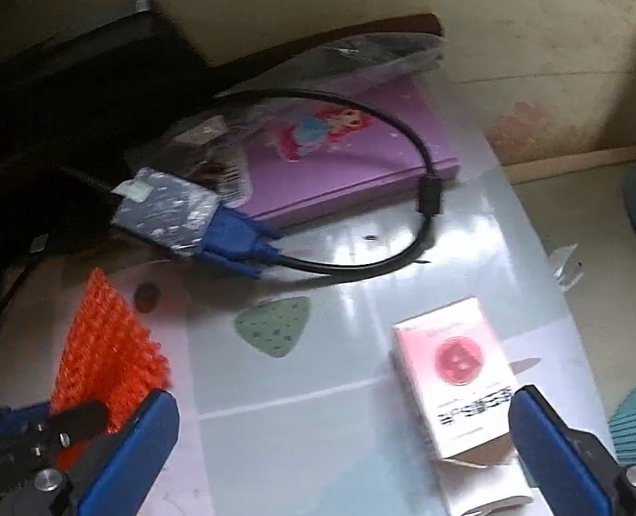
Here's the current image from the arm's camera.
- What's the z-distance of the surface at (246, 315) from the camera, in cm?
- about 21.4 centimeters
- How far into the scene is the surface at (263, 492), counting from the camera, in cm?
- about 17.1 centimeters
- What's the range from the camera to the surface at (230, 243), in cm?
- about 19.8 centimeters
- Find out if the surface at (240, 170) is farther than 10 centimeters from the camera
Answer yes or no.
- yes
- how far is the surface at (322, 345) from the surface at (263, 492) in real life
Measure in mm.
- about 79 millimeters
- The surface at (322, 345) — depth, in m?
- about 0.200 meters
